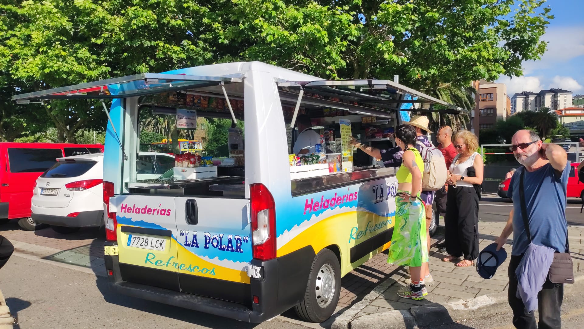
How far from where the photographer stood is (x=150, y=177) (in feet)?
14.4

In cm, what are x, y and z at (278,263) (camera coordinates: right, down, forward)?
(-10, 77, 316)

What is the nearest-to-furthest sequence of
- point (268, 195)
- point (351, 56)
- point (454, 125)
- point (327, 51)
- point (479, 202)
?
1. point (268, 195)
2. point (327, 51)
3. point (351, 56)
4. point (479, 202)
5. point (454, 125)

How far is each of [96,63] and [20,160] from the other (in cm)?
358

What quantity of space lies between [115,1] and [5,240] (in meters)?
8.71

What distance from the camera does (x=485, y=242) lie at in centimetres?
641

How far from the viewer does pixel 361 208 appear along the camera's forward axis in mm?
4477

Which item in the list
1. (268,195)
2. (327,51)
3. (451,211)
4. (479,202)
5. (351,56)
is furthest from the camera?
(479,202)

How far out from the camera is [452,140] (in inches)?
212

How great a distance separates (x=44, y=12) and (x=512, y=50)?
488 inches

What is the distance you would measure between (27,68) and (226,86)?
365 inches

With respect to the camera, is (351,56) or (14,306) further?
(351,56)

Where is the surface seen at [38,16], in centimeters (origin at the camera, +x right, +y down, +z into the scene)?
(-706, -410, 1137)

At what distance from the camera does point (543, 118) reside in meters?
56.5

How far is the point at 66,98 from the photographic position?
4094mm

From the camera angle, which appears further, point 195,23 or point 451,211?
point 195,23

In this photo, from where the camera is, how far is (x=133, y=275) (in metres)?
3.88

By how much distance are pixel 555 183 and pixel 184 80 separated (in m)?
2.66

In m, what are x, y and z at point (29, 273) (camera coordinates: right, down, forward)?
(-3.69, 1.53, 5.75)

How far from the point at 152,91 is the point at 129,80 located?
0.65 metres

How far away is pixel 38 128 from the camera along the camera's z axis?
59.6ft

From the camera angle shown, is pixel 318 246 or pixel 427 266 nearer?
pixel 318 246

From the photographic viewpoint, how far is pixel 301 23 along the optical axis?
8789 mm
